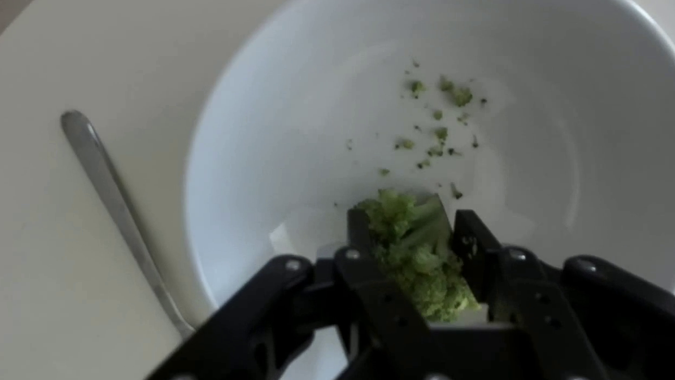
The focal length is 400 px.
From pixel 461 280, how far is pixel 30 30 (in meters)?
0.212

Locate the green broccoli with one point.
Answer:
(422, 267)

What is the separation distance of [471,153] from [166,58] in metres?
0.142

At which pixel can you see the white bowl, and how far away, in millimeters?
[323, 131], 174 millimeters

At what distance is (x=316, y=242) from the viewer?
0.625 feet

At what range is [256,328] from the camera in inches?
3.64

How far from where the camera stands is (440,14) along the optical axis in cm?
16.2

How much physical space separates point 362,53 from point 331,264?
9.0 cm

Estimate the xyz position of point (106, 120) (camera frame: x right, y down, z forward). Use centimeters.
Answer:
(-10.8, -3.2, 18.7)

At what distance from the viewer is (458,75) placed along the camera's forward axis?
16.7 centimetres

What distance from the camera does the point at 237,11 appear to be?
170 mm

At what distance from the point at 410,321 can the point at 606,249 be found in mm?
126

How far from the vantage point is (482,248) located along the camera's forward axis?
13.5cm

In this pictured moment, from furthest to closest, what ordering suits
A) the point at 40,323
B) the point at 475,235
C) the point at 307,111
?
the point at 40,323 > the point at 307,111 > the point at 475,235

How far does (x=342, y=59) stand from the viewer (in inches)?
6.54

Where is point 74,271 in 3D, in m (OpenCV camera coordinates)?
(-0.143, 0.044, 0.216)

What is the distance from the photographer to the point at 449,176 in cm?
18.4

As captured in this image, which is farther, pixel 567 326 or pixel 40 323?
pixel 40 323
